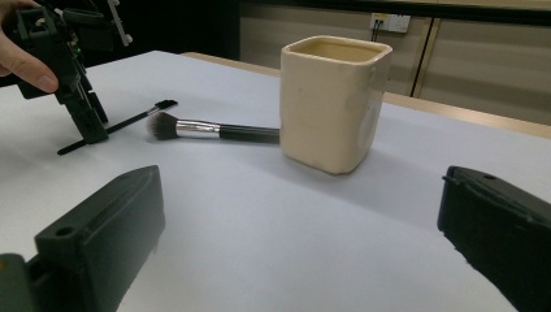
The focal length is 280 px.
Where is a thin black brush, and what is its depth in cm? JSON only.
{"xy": [166, 128], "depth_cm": 31.9}
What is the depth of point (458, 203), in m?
0.079
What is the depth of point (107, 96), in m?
0.437
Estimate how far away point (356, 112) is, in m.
0.230
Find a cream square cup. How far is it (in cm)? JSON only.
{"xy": [333, 66], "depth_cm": 21.4}
